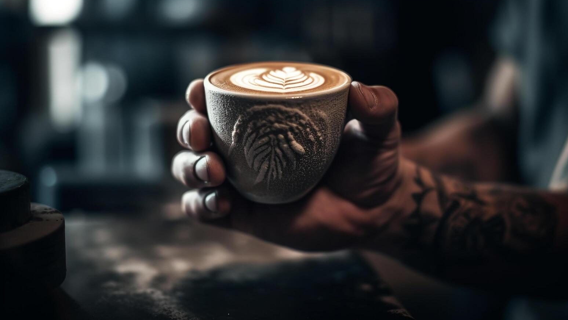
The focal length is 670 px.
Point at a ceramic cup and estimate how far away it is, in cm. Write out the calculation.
Location: (277, 126)
Opposite edges: (247, 196), (304, 63)
Size in the image = √((304 − 247)² + (196 − 63)²) = 145 px
Physical size ≈ 8.9 cm
Depth = focal length × physical size ÷ size in the image = 670 × 8.9 ÷ 145 = 41.1 cm
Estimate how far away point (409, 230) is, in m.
0.517
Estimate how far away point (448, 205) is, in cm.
52.7
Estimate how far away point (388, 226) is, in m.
0.517
